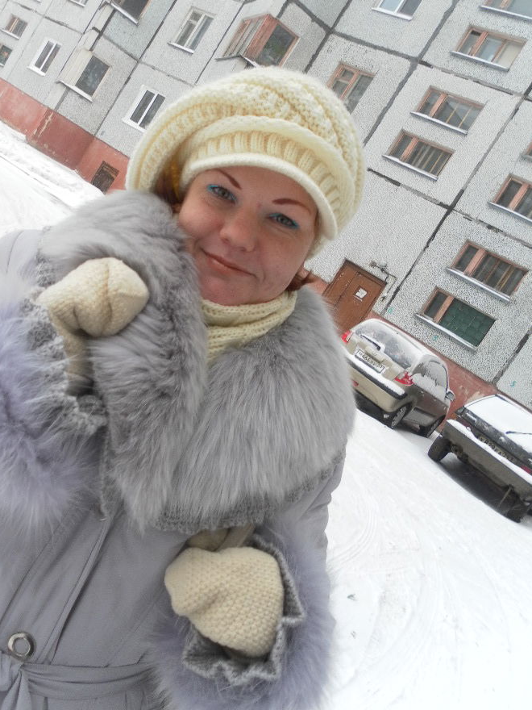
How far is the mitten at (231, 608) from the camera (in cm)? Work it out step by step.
Edges: (165, 588), (283, 588)
Real size ~ 10.8 cm
Size in the image = 283 - 165 = 118 px
Focal length ~ 670 px
Depth = focal length * real size / size in the image = 670 * 10.8 / 118 = 61.3 cm
